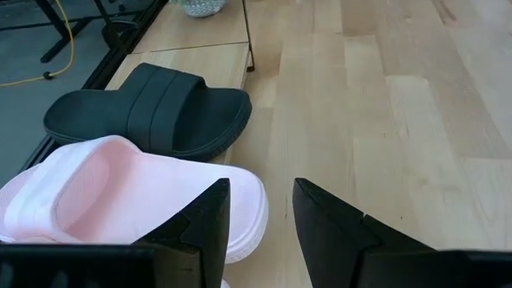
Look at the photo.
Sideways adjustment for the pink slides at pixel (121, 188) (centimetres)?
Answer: Left: 11.0 cm.
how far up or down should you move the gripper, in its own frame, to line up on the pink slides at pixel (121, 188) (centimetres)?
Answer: Down: 6.5 cm.
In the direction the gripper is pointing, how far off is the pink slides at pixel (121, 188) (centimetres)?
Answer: 11.9 cm.
